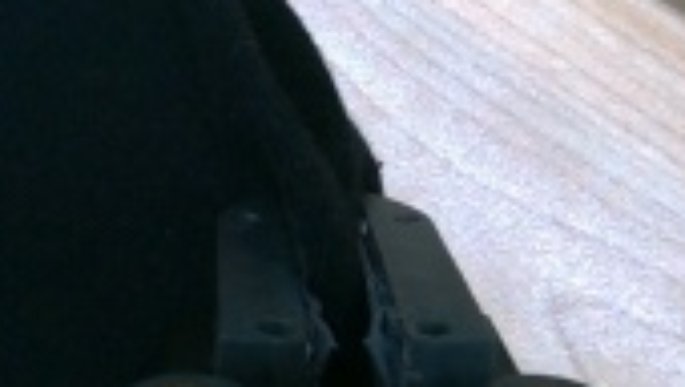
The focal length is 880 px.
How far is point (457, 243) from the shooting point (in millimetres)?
139

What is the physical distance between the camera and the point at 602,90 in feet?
0.47

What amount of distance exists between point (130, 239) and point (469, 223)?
0.173 ft

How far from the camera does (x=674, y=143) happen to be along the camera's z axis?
0.456ft

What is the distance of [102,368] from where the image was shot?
0.387 ft

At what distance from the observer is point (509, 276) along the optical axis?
0.450 feet

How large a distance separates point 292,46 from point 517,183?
4.2 centimetres

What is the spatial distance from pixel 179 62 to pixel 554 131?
59mm

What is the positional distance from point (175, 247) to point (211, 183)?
10mm

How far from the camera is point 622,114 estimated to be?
0.461ft

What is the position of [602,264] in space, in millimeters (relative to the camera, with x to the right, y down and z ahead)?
(38, 11, 136)

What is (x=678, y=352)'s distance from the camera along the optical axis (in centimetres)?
13.3

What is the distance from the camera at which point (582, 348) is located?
134mm

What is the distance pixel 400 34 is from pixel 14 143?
0.07m

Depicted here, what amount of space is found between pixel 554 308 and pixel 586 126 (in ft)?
0.09

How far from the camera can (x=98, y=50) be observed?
13.1cm

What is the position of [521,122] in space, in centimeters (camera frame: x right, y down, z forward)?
(2.8, -1.1, 14.2)

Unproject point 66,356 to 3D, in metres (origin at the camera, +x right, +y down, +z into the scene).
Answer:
(-0.039, 0.023, 0.120)
